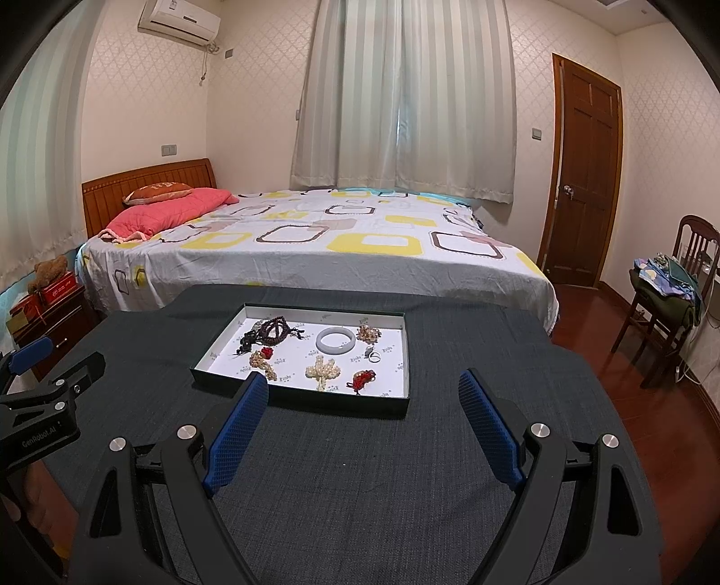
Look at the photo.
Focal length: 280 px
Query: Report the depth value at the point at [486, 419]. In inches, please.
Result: ~3.3 in
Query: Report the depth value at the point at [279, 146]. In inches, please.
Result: ~73.7 in
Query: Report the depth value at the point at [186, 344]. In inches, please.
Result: ~17.8 in
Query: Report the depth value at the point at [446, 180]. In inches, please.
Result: ~68.6 in
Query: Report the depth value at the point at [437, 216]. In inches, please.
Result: ~48.2 in
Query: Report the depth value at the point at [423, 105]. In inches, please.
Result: ~59.7 in
